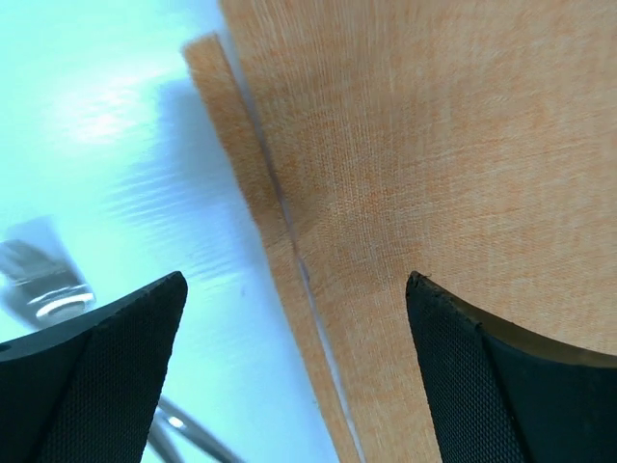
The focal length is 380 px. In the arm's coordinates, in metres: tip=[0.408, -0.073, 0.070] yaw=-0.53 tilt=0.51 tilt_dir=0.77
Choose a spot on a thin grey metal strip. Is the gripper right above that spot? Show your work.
Thin grey metal strip: pixel (226, 39)
Going straight down, the gripper lands at: (286, 248)
Offset right in the picture ≈ -0.021 m
Offset up in the picture ≈ 0.085 m
Picture right, in the arm's axes = (cos(yaw), sin(yaw)) = (cos(-0.53), sin(-0.53)) = (0.863, -0.506)
Picture up, in the arm's axes = (-sin(yaw), cos(yaw)) = (0.506, 0.863)
Move = offset right × picture right + offset up × picture up = -0.021 × (0.863, -0.506) + 0.085 × (0.506, 0.863) = (0.025, 0.084) m
Goal = tip + move = (0.408, -0.073) + (0.025, 0.084) = (0.433, 0.011) m
Distance to move = √(0.025² + 0.084²) = 0.088 m
Lined up (within 0.02 m)? 0.088 ≥ 0.02, so no
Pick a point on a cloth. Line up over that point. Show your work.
Cloth: pixel (440, 132)
Going straight down, the gripper lands at: (286, 248)
Offset right in the picture ≈ 0.072 m
Offset up in the picture ≈ 0.051 m
Picture right, in the arm's axes = (cos(yaw), sin(yaw)) = (cos(-0.53), sin(-0.53)) = (0.863, -0.506)
Picture up, in the arm's axes = (-sin(yaw), cos(yaw)) = (0.506, 0.863)
Move = offset right × picture right + offset up × picture up = 0.072 × (0.863, -0.506) + 0.051 × (0.506, 0.863) = (0.088, 0.008) m
Goal = tip + move = (0.408, -0.073) + (0.088, 0.008) = (0.496, -0.065) m
Distance to move = √(0.088² + 0.008²) = 0.088 m
Lined up already (within 0.02 m)? 0.088 ≥ 0.02, so no
